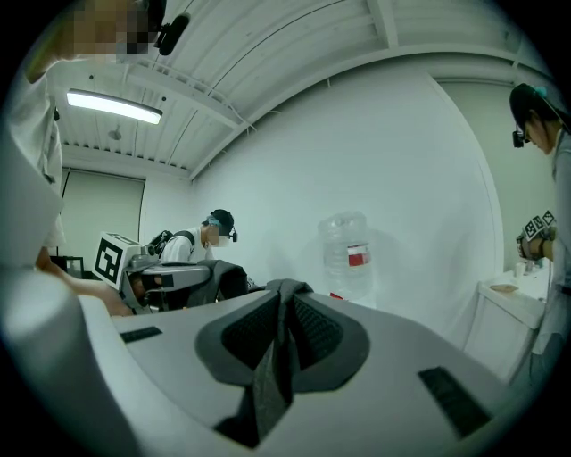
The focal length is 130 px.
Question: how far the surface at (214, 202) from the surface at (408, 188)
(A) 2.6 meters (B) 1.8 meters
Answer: A

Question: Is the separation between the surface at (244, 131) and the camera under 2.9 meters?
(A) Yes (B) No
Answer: A

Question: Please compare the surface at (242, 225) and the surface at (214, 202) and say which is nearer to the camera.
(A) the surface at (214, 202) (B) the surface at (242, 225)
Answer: B

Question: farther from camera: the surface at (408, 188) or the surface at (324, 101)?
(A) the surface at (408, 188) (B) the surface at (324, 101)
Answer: B

